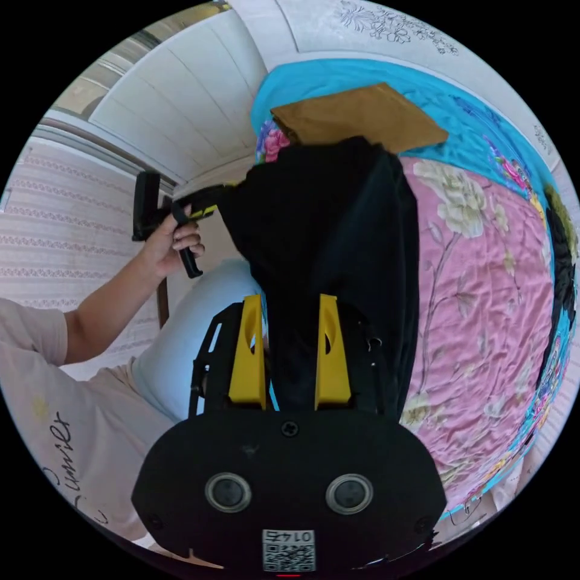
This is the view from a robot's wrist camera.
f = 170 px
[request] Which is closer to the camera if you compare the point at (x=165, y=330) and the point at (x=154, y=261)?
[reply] point at (x=154, y=261)
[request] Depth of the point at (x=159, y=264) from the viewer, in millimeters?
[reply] 224
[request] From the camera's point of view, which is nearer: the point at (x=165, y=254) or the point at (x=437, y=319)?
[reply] point at (x=437, y=319)
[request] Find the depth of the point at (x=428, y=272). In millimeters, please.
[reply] 190
